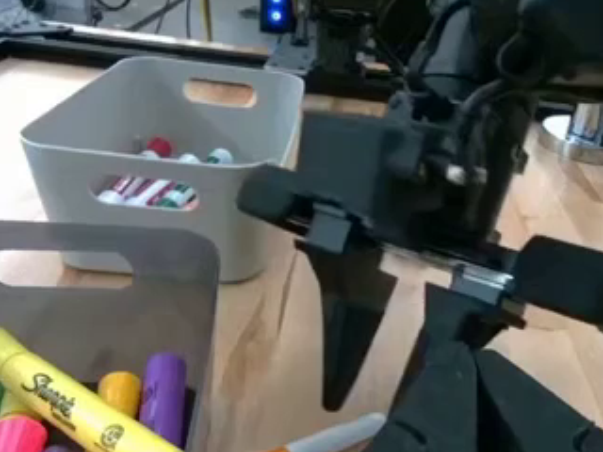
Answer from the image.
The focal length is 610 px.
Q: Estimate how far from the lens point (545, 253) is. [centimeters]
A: 22
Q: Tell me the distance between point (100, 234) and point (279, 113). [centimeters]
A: 26
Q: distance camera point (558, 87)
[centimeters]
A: 21
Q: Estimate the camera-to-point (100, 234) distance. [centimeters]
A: 33
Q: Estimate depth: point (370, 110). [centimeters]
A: 78
